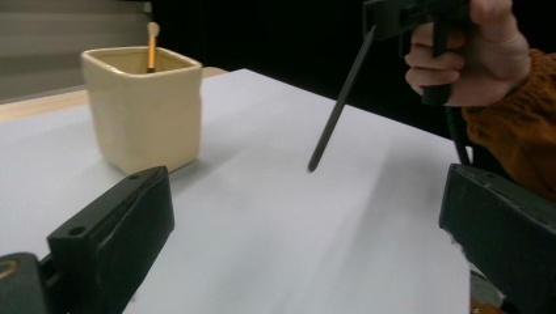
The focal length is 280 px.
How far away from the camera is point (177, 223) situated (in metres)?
0.244

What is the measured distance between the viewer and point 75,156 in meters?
0.295

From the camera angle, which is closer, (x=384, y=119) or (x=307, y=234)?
(x=307, y=234)

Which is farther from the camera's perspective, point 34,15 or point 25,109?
point 34,15

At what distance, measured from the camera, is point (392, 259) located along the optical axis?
25.0 centimetres

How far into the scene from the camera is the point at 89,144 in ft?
1.039

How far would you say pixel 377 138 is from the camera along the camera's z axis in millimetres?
465

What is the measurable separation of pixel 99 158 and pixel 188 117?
0.363 ft

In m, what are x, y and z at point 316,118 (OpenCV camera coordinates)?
(0.069, -0.067, 0.493)

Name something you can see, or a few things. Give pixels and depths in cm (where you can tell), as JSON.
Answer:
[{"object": "stick", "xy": [337, 104]}, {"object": "brush", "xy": [152, 45], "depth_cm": 29.0}, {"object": "cup", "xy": [143, 111], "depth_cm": 23.5}]

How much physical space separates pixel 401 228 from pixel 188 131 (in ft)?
0.782

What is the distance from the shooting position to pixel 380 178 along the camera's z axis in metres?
0.363

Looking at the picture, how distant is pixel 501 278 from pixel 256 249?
18.8 cm

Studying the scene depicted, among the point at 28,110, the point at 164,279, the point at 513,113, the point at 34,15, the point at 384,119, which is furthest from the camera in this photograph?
the point at 34,15

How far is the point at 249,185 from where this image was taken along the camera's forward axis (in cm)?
30.6

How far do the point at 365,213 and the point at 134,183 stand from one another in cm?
26.3

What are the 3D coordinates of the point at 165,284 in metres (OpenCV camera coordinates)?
(-0.077, 0.089, 0.196)

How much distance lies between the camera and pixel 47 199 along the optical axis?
9.47 inches
